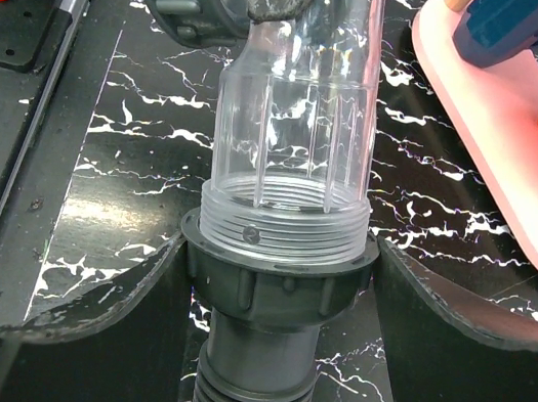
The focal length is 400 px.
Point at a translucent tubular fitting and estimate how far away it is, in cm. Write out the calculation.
Pixel: (285, 199)
Opposite edges: (219, 94), (374, 107)
Size in pixels = √((374 − 219)² + (107 − 94)²) = 156 px
Real size ≈ 4.7 cm
Distance from the camera = focal length × real size / size in pixels = 400 × 4.7 / 156 = 12.1 cm
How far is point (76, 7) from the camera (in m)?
0.359
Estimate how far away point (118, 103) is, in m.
0.338
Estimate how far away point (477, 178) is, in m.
0.451
